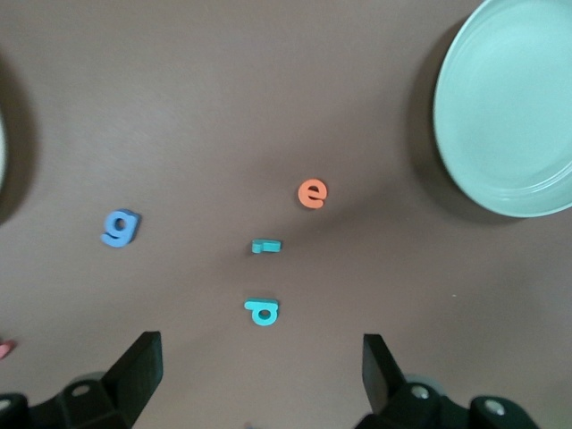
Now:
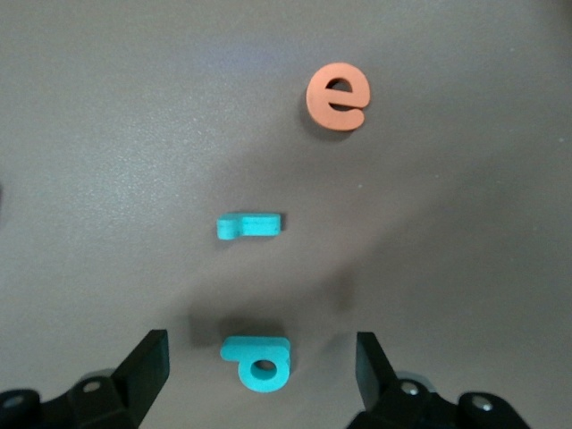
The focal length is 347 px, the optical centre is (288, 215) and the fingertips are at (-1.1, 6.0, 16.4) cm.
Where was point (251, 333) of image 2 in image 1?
[260, 296]
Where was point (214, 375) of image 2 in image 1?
[238, 316]
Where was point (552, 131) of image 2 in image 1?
[405, 215]
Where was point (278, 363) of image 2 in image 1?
[272, 311]
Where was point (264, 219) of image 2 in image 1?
[273, 243]
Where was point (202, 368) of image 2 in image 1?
[233, 312]
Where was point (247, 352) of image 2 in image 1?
[257, 306]
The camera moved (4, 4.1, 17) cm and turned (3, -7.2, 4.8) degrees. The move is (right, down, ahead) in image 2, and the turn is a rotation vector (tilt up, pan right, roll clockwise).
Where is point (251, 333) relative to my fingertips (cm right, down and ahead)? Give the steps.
Match in image 1: (260, 296)
Lens distortion: small
Without the rotation = (260, 296) rotated by (-3, 7.2, -4.8) degrees = (311, 316)
Parallax in x = 311 - 251 = 60 px
Pixels from centre = 311 - 288 = 23 px
Depth = (focal length * move right - pixels from centre * move ahead) / parallax = (347 * 4 - 23 * 17) / 60 = (1388 - 391) / 60 = 997 / 60 = 16.6 cm
Right of the camera = (x - centre x) * depth / focal length = (251 - 288) * 16.6 / 347 = -1.8 cm
Down from the camera = (y - centre y) * depth / focal length = (333 - 215) * 16.6 / 347 = 5.6 cm
From the fingertips = (right, down, depth) - fingertips = (-1.8, 5.6, 16.6) - (-1.1, 6.0, 16.4) = (-0.7, -0.4, 0.2) cm
Would closing now pinch that exact spot? yes
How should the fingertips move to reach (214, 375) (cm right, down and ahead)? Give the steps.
Match in image 1: (238, 316)
Lens distortion: small
Without the rotation = (238, 316) rotated by (-3, 7.2, -4.8) degrees = (291, 337)
Parallax in x = 291 - 214 = 77 px
Pixels from centre = 291 - 288 = 3 px
Depth = (focal length * move right - pixels from centre * move ahead) / parallax = (347 * 4 - 3 * 17) / 77 = (1388 - 51) / 77 = 1337 / 77 = 17.4 cm
Right of the camera = (x - centre x) * depth / focal length = (214 - 288) * 17.4 / 347 = -3.7 cm
Down from the camera = (y - centre y) * depth / focal length = (375 - 215) * 17.4 / 347 = 8.0 cm
From the fingertips = (right, down, depth) - fingertips = (-3.7, 8.0, 17.4) - (-1.1, 6.0, 16.4) = (-2.6, 2.0, 1.0) cm
Would closing now pinch that exact spot? no
